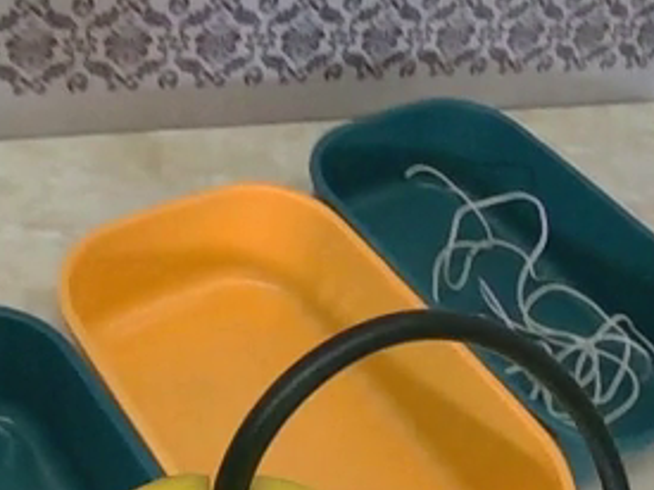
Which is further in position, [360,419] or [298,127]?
[298,127]

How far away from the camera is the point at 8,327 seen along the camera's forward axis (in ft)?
1.353

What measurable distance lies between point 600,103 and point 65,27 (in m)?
0.449

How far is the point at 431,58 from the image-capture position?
0.679 metres

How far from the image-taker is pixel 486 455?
46.5 centimetres

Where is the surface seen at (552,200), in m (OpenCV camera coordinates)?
(0.140, -0.028, 0.605)

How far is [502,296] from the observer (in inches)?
23.23

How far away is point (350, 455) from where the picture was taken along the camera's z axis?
482 millimetres

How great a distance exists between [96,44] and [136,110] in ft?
0.204

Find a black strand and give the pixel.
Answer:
(472, 336)

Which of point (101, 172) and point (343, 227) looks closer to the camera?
point (343, 227)

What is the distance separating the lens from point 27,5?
52.5 cm

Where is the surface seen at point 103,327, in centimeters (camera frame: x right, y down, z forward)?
(-11.8, 4.3, 48.7)

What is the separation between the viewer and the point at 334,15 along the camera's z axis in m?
0.618

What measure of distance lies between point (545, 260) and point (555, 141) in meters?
0.148

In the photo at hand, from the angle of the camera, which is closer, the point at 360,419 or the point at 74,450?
the point at 74,450

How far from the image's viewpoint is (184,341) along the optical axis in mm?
503

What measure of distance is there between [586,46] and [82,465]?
50.6cm
